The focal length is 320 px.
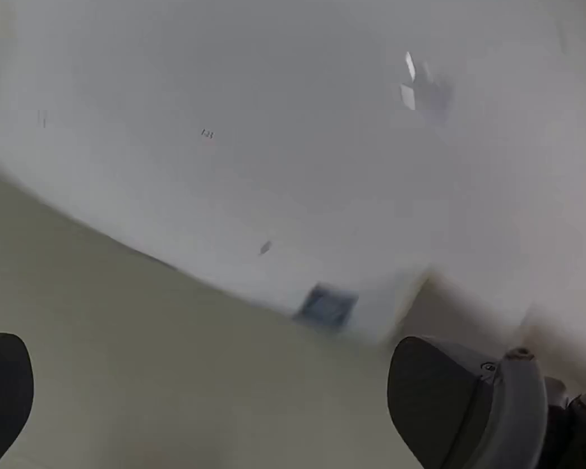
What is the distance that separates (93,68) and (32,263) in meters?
0.767

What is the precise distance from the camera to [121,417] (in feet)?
1.333

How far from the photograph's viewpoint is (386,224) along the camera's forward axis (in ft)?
3.772

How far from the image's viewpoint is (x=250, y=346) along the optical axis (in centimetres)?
77.5

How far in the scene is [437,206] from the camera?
45.55 inches

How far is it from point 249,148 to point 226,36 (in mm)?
414

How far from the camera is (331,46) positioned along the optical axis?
991mm

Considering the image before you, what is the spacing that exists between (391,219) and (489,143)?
0.533 meters

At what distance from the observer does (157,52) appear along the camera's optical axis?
36.34 inches

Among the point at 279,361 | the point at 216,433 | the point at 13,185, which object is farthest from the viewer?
the point at 13,185

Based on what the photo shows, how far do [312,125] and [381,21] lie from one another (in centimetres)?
49.3

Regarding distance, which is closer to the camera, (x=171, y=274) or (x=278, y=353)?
(x=278, y=353)

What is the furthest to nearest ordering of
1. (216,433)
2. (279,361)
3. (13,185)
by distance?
(13,185) → (279,361) → (216,433)

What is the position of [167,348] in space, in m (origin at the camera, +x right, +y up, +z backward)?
(-0.255, -0.254, -0.629)

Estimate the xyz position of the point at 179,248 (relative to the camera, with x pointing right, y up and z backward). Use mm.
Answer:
(-399, -58, -1089)

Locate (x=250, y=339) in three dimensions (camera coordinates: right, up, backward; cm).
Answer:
(-10.1, -27.5, -80.9)

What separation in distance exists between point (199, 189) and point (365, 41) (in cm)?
80.2

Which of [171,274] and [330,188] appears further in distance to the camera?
[330,188]

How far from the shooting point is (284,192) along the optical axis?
3.560ft

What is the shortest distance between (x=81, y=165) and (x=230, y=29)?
29.65 inches

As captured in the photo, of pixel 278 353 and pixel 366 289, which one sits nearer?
pixel 278 353

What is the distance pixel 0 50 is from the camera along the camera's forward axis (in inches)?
31.67

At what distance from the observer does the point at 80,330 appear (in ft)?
1.749
